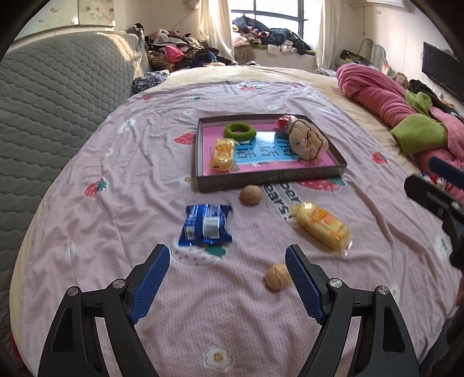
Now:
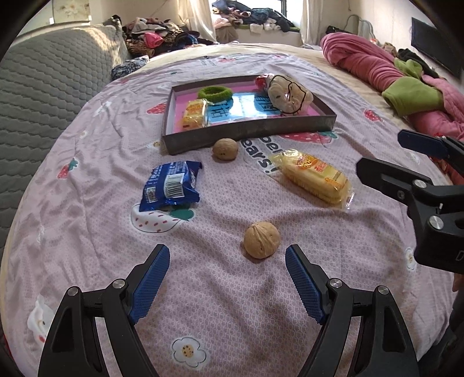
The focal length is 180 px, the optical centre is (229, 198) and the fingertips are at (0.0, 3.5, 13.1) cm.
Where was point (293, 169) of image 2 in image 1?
[307, 221]
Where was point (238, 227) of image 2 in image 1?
[261, 265]
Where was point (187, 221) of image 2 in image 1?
[222, 259]
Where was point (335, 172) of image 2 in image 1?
[339, 224]
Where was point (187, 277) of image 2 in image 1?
[221, 302]
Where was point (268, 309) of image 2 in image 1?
[281, 326]
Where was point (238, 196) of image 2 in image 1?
[261, 239]
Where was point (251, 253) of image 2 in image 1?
[271, 286]
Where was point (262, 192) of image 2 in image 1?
[280, 237]
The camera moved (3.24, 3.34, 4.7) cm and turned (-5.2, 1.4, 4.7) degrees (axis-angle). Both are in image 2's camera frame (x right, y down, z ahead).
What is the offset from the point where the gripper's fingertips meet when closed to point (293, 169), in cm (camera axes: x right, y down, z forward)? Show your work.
Same point in image 1: (307, 221)
Lens distortion: too large to triangulate
Estimated depth ≈ 18.6 cm
Right of the camera ≈ 7.1 cm
Down from the camera ≈ -3.2 cm
From the fingertips = (right, down, depth) − fingertips = (7.1, -3.2, 18.6) − (0.0, 3.5, 13.1) = (7.1, -6.7, 5.5) cm
Between the fingers? no
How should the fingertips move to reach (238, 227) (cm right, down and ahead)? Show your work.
Same point in image 1: (261, 265)
Lens distortion: too large to triangulate
Estimated depth ≈ 17.3 cm
Right of the camera = (x − centre x) × depth / focal length = (238 − 229) × 17.3 / 180 = 0.9 cm
Down from the camera = (y − centre y) × depth / focal length = (227 − 198) × 17.3 / 180 = 2.8 cm
From the fingertips = (right, down, depth) − fingertips = (0.9, 2.8, 17.3) − (0.0, 3.5, 13.1) = (0.9, -0.7, 4.2) cm
Between the fingers? no
